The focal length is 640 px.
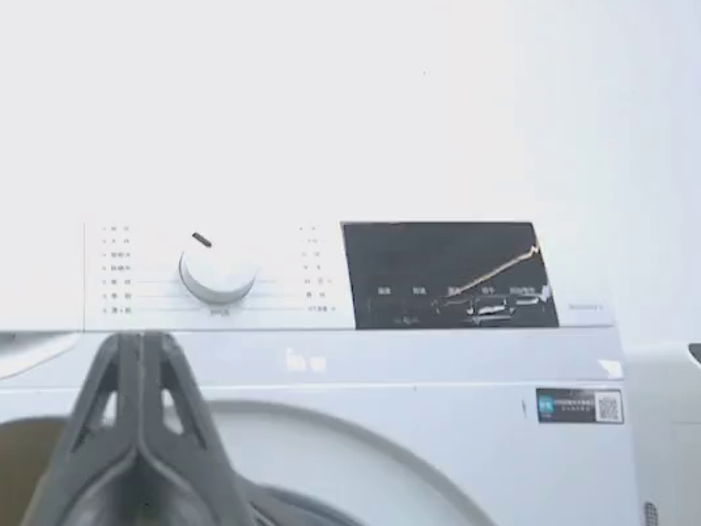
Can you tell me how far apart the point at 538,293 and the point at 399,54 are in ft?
1.956

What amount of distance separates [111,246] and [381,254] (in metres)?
0.200

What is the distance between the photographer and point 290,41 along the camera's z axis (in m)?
0.998

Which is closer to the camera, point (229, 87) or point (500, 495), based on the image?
point (500, 495)

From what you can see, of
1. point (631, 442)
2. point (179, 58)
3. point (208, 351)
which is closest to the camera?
point (208, 351)

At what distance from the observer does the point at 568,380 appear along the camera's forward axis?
0.521 metres

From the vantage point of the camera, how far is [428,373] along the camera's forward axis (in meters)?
0.486

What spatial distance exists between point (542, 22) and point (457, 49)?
12.9cm

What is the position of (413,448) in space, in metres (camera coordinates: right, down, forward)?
(0.041, 0.129, 0.467)

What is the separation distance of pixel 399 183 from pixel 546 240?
1.475ft

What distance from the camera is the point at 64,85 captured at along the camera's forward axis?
2.973ft

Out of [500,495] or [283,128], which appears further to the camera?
[283,128]

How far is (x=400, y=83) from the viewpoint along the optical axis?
1.017 metres

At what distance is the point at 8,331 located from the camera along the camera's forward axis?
1.287 feet

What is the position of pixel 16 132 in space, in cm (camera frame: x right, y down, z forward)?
(-48.7, -20.0, 87.0)

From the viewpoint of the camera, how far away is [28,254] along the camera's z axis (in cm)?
41.4

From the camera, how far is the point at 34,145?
874 millimetres

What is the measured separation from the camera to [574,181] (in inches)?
40.31

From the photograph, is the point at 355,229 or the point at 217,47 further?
the point at 217,47

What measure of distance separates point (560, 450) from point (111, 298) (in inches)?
13.26

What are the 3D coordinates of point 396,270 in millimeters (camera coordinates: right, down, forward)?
(30, 6, 503)

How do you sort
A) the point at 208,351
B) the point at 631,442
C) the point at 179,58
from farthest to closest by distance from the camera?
the point at 179,58, the point at 631,442, the point at 208,351

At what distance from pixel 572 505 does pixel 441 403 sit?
0.116m
